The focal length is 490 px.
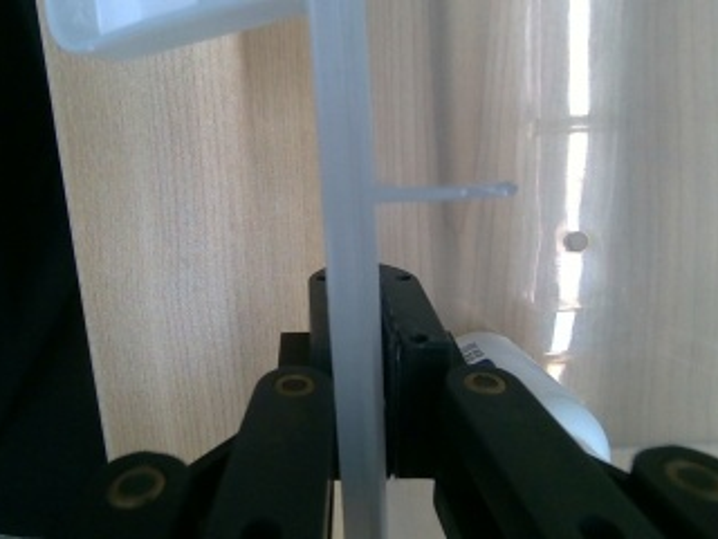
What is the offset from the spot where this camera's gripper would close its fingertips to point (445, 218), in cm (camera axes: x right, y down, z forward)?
(2.7, -2.4, 4.0)

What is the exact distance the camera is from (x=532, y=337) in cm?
16.1

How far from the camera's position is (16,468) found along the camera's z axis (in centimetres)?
23.2

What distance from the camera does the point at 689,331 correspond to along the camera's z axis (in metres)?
0.163

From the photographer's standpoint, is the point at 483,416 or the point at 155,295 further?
the point at 155,295

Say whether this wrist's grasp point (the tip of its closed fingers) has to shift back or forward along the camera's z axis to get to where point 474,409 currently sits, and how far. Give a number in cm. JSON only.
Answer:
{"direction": "back", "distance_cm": 4.7}

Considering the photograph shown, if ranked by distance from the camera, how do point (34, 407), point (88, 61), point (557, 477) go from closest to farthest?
1. point (557, 477)
2. point (88, 61)
3. point (34, 407)

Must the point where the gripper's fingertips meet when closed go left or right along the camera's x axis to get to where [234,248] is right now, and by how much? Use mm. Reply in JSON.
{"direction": "left", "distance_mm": 38}

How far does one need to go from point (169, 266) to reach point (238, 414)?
2.15 inches

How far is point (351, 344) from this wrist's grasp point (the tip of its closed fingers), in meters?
0.048

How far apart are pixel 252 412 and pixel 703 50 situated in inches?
6.37

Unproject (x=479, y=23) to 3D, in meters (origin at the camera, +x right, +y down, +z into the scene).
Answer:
(0.034, -0.071, 0.143)

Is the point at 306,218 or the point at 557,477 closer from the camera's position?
the point at 557,477

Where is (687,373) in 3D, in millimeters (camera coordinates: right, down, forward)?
(106, 34, 166)

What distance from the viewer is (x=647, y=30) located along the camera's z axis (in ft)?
0.478

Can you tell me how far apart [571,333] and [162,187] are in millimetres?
137

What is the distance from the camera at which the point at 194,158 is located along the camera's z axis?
0.145 m

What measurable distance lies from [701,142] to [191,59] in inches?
6.02

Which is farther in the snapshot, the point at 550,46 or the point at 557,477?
the point at 550,46

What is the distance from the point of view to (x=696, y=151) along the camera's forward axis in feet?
0.501

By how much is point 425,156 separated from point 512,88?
0.103ft

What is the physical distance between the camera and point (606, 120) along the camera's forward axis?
150 millimetres

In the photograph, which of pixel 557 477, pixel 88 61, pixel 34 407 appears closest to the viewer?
pixel 557 477

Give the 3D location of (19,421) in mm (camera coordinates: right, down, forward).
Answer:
(-161, 72, 216)

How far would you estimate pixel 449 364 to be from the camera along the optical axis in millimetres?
76

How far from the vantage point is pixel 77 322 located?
0.708 ft
